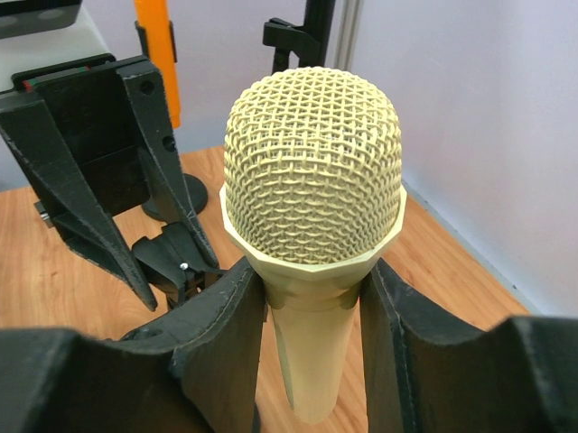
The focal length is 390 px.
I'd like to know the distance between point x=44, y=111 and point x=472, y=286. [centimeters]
61.1
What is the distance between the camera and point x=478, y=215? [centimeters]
65.6
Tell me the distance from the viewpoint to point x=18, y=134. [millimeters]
181
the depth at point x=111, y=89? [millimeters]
210
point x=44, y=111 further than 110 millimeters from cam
Yes.
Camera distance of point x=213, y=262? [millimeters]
227
